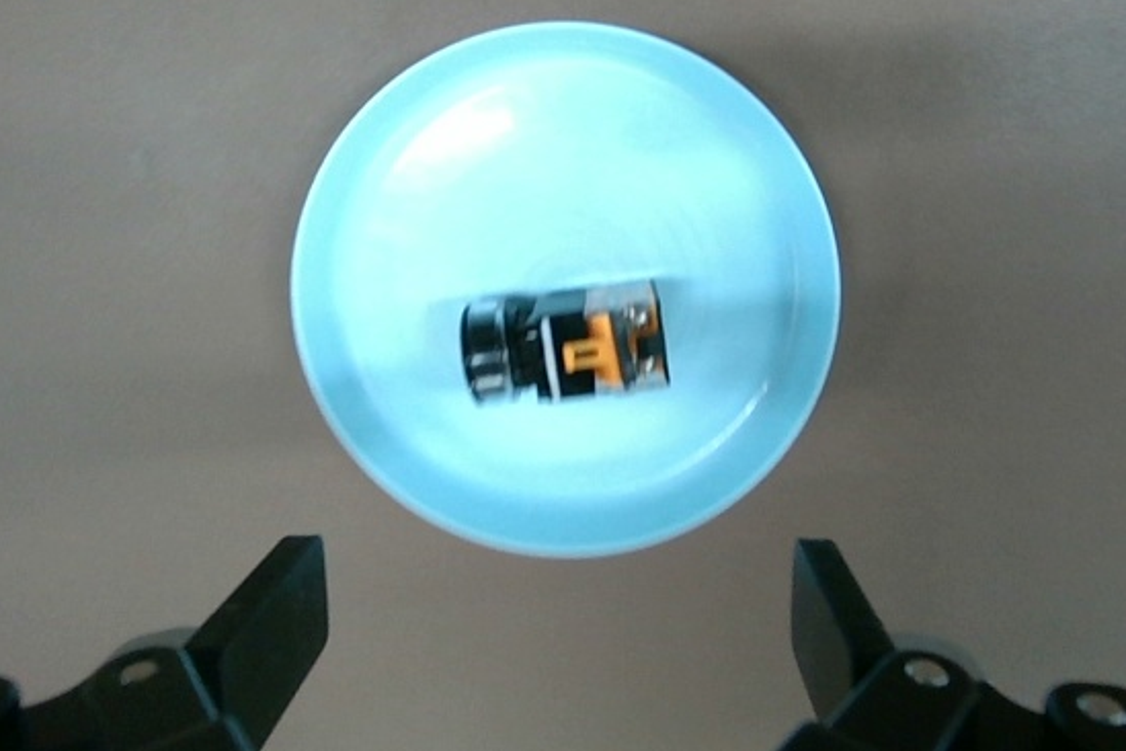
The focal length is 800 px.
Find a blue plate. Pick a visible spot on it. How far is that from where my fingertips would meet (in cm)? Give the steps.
Where the fingertips would meet: pixel (559, 582), depth ≈ 16.4 cm
Blue plate: pixel (542, 159), depth ≈ 26.8 cm
Forward = object depth − fingertip depth = 26.8 − 16.4 = 10.4 cm
Right of the fingertips ≈ -1.2 cm
Down from the fingertips ≈ -10.4 cm
Straight-line distance = √(forward² + right² + down²) = √(10.4² + (-1.2)² + (-10.4)²) = 14.8 cm
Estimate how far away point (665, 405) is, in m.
0.290
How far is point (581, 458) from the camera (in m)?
0.296
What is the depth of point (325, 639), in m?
0.152
